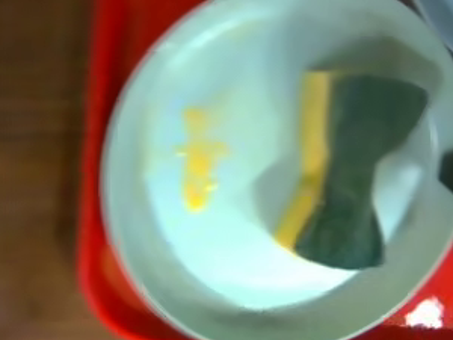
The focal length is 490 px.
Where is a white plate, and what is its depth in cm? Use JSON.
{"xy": [251, 299], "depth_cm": 27.5}
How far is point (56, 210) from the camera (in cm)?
25.1
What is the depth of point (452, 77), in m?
0.239
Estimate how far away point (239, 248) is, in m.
0.266
